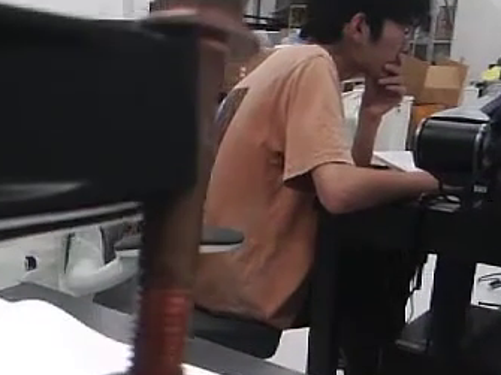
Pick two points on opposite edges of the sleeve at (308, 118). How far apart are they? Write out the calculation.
Physical size ~ 12.2 cm
Edges: (280, 123), (342, 113)
Apparent size = sqrt((342 - 280)**2 + (123 - 113)**2) = 63 px
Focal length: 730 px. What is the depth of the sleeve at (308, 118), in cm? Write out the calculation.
Depth = focal length * physical size / apparent size = 730 * 12.2 / 63 = 141.4 cm
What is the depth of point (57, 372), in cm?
68.2
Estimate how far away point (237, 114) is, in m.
1.592
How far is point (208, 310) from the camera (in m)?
1.712
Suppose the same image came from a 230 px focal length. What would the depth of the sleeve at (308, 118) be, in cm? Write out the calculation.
Depth = focal length * physical size / apparent size = 230 * 12.2 / 63 = 44.5 cm
